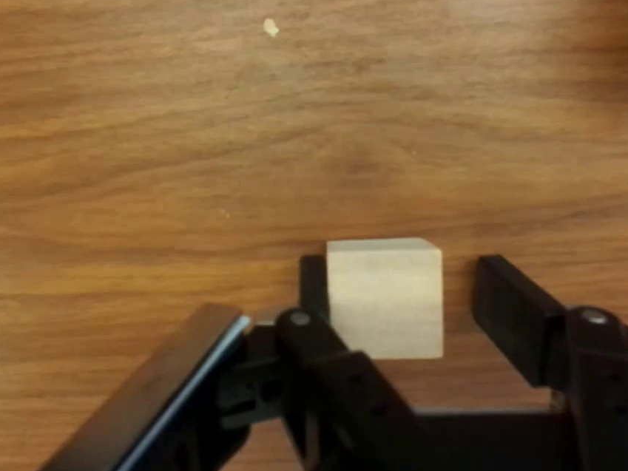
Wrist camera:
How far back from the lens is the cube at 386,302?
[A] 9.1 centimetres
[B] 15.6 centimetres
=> B
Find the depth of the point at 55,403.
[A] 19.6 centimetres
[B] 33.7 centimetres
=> A
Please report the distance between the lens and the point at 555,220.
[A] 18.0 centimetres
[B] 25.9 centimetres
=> A
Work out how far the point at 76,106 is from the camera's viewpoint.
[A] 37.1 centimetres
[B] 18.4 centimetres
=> B
